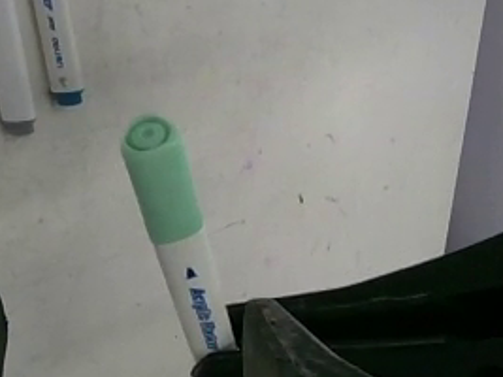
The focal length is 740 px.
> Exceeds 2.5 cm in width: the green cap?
No
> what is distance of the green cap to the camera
14.6 cm
